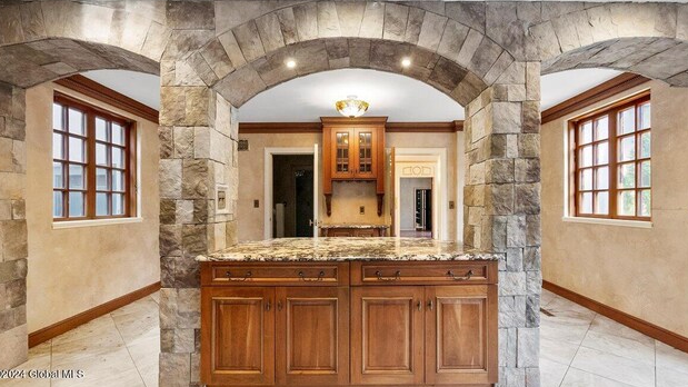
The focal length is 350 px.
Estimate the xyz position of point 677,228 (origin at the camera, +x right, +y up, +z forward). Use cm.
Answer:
(269, -28, 277)

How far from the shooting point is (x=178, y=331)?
213 cm

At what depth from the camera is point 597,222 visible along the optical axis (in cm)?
359

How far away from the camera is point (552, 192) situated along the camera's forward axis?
14.2 ft

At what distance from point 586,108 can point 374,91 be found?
7.56 feet

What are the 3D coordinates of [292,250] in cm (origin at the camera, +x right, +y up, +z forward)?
(-33, -37, 224)

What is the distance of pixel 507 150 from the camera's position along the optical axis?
6.93 feet

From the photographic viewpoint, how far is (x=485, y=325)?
207 cm

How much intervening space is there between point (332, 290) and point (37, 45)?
2.37 meters

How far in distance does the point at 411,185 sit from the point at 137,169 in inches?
334

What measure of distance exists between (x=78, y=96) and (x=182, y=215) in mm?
2192

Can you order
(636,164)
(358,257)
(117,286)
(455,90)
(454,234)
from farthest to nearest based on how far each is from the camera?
(454,234)
(117,286)
(636,164)
(455,90)
(358,257)

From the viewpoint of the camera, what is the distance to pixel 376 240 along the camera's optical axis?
8.88 ft

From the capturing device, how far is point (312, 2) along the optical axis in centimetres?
210

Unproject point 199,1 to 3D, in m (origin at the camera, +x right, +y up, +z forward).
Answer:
(-0.88, 1.17, 2.11)

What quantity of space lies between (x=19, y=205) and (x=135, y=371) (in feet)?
4.82

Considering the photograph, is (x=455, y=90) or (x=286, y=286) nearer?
(x=286, y=286)

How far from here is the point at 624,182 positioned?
3.40 m

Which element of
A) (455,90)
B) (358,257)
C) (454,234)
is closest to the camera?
(358,257)

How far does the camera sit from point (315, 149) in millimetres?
4625

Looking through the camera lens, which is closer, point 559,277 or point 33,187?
point 33,187

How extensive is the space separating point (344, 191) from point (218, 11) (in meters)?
3.44

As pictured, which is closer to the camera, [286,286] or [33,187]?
[286,286]
